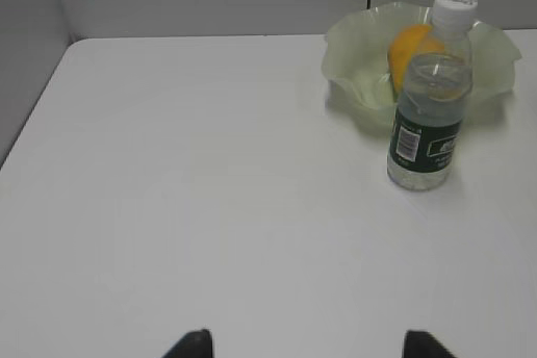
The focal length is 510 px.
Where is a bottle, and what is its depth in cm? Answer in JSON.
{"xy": [438, 76], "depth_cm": 40.5}
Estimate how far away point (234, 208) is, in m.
0.474
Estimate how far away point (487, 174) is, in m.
0.500
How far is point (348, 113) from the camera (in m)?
0.569
